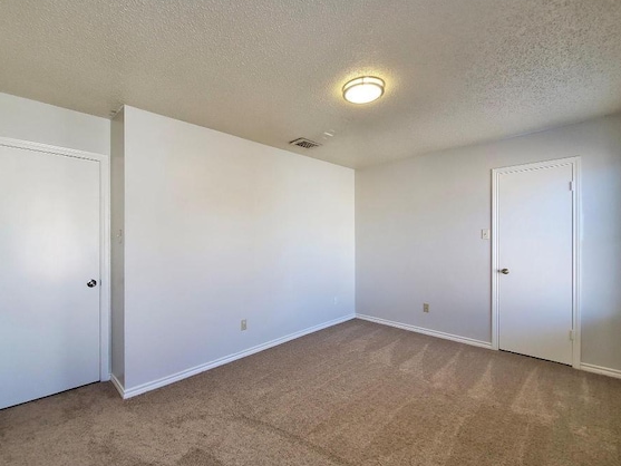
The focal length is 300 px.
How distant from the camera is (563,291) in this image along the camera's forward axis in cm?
318

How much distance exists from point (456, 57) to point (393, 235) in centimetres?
288

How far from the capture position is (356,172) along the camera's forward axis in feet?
16.8

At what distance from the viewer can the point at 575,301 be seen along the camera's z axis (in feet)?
10.2

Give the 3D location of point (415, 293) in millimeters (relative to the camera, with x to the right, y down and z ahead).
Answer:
(1520, 896, 4330)

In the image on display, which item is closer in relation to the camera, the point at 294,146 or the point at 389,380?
the point at 389,380

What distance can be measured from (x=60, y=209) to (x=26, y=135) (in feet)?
2.07

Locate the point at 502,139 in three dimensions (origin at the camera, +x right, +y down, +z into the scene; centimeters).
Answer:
(227, -109, 363)

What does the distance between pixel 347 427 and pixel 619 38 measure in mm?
2985

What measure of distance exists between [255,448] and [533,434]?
190 cm

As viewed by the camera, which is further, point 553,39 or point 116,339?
point 116,339

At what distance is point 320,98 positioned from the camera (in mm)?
2547

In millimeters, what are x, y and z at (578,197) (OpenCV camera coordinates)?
(2747, -351, 3123)

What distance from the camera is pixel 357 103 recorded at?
99.9 inches

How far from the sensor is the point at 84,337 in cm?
274

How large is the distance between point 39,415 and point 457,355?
4009mm

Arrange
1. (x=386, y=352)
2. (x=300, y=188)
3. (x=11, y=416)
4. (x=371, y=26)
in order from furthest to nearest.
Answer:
(x=300, y=188) > (x=386, y=352) > (x=11, y=416) > (x=371, y=26)

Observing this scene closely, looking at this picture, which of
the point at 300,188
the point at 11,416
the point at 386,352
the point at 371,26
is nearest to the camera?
the point at 371,26

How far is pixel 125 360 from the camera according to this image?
8.39 ft

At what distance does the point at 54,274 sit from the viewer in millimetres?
2604

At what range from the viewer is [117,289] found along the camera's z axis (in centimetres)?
275

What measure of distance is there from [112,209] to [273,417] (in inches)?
95.0

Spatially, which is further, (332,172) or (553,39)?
(332,172)
